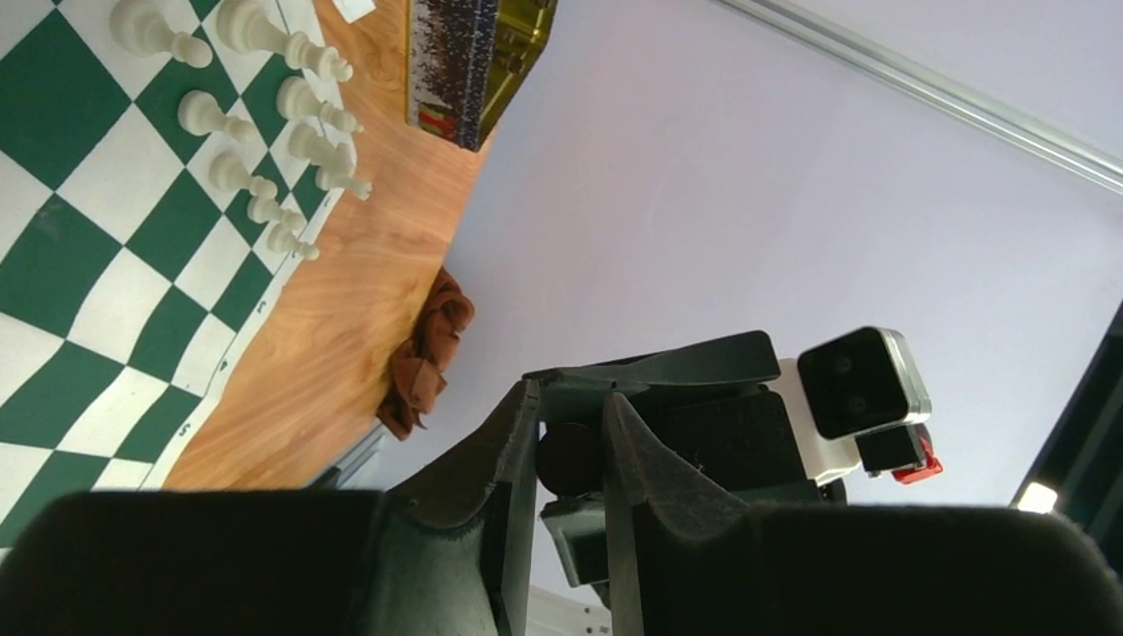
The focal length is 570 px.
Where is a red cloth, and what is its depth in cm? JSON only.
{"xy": [423, 357], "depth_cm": 74.3}
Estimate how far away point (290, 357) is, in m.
0.40
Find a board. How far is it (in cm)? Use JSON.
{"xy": [142, 274], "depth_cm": 21.6}
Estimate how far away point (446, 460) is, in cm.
9.1
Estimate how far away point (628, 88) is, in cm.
78.2
